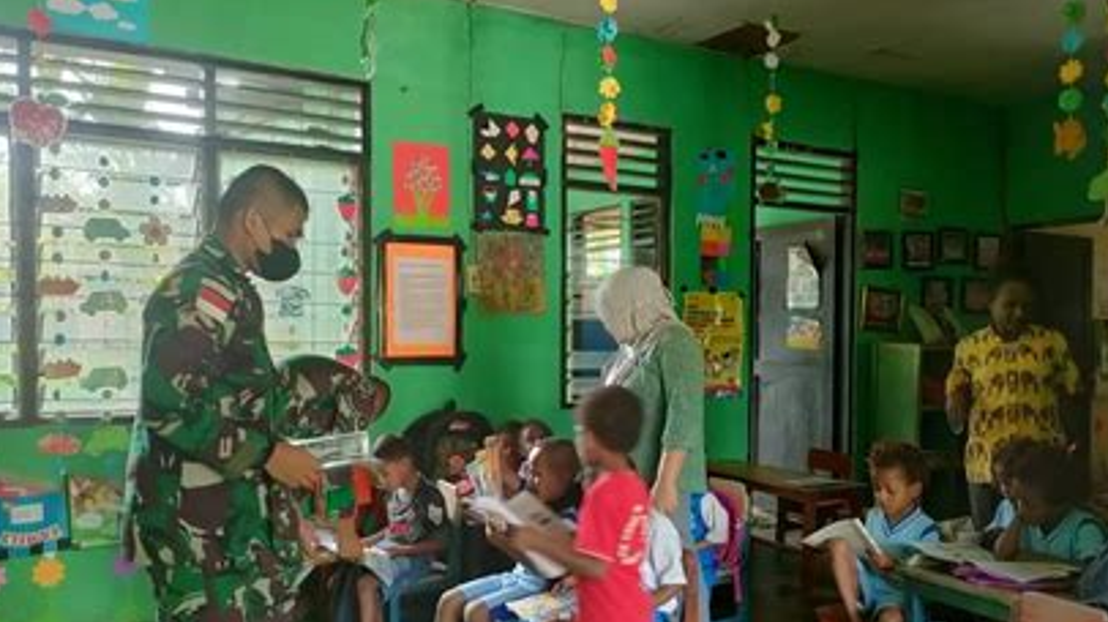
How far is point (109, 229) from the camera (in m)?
3.753
